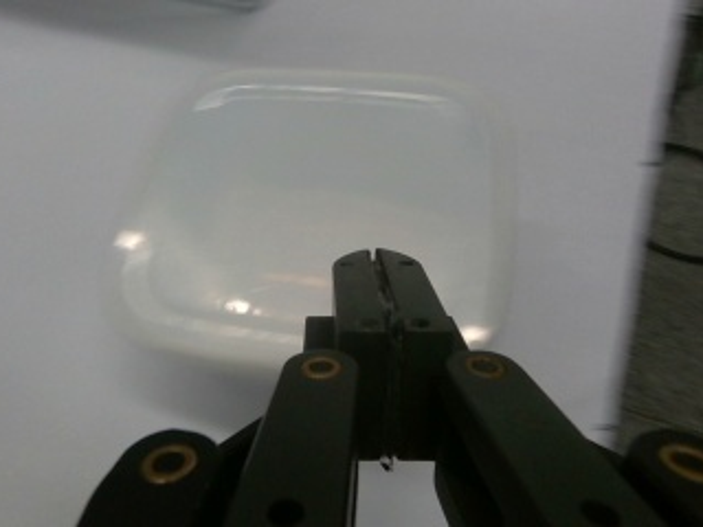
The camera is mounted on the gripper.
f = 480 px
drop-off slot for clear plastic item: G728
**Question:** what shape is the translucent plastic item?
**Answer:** rounded rectangle

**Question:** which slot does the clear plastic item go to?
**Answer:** slot G728

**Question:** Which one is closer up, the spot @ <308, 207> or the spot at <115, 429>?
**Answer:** the spot at <115, 429>

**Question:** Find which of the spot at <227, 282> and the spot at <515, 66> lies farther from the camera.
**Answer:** the spot at <515, 66>

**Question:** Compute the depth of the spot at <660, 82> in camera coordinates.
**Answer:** 24.9 cm

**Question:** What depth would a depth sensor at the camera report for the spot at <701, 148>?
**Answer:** 103.1 cm

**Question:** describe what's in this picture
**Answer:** A closed black gripper is over a translucent plastic container or lid on a white surface, with grey floor and dark cables off to the right.

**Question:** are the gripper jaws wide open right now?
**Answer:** No, the jaws are closed together.

